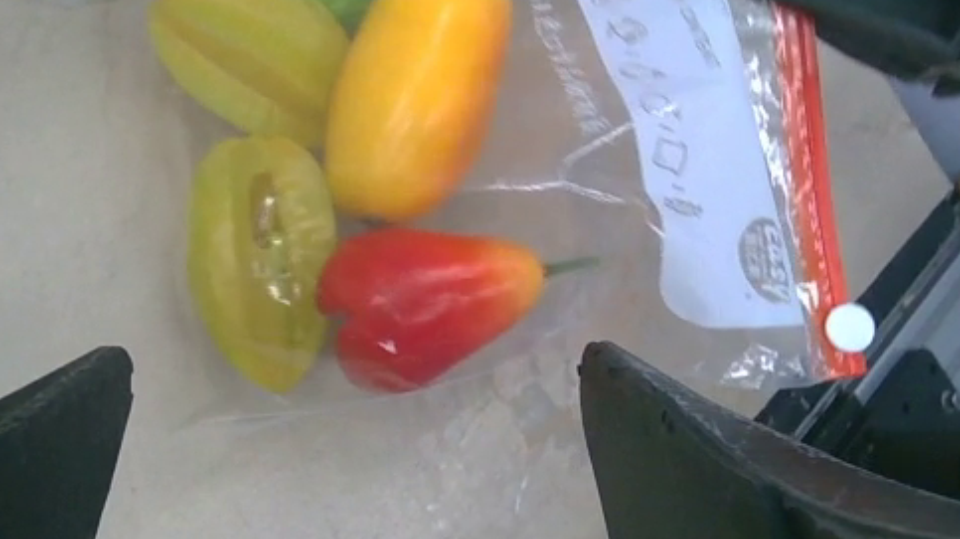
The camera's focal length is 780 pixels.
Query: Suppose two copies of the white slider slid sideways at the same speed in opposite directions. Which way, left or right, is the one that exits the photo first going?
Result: Right.
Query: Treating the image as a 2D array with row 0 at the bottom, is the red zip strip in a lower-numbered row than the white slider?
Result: No.
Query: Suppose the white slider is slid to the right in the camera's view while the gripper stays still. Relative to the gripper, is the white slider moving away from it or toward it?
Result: Away from it.
